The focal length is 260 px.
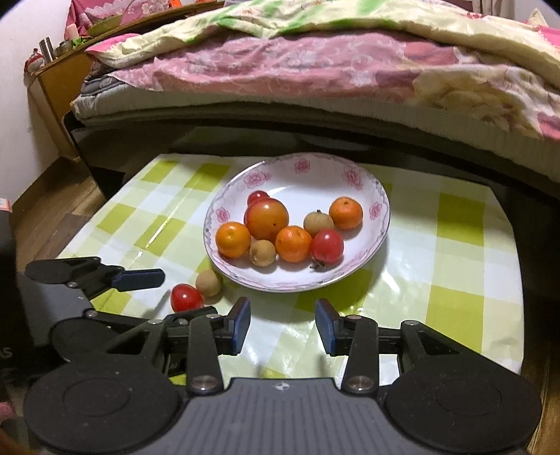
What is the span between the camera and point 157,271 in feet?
0.718

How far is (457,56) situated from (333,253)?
0.248m

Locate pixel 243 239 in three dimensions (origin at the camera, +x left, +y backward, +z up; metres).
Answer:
(0.031, -0.230, -0.010)

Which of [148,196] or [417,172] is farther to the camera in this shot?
[148,196]

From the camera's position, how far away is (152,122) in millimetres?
443

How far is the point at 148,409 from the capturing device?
3.9 cm

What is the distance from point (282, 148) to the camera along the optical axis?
1.118 feet

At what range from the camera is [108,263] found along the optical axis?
288 mm

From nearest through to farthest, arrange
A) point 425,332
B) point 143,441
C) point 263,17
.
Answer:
point 143,441, point 425,332, point 263,17

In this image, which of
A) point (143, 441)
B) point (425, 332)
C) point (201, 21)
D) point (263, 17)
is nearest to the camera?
point (143, 441)

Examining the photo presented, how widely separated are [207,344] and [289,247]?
156mm

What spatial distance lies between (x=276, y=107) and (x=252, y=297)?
23.4cm

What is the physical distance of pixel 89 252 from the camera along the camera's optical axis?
0.307m

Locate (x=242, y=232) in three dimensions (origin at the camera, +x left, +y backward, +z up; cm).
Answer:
(3.3, -23.1, -0.4)

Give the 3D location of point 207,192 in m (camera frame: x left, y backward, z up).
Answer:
(0.097, -0.349, 0.048)

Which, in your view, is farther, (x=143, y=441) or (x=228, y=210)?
(x=228, y=210)

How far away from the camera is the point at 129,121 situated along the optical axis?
0.482 m

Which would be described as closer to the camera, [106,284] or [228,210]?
[106,284]

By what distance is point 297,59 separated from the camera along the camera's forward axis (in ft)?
0.825

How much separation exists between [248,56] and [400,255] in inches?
11.44

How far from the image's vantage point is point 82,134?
625 millimetres

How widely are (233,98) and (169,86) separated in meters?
0.120

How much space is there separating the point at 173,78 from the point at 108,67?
0.395 m
